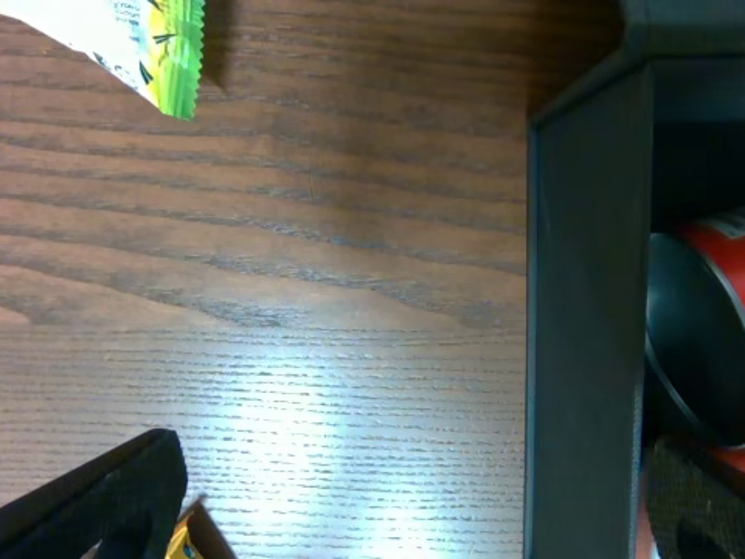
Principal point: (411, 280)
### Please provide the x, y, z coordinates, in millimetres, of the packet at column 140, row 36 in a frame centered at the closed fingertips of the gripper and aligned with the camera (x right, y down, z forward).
-77, -103, 48

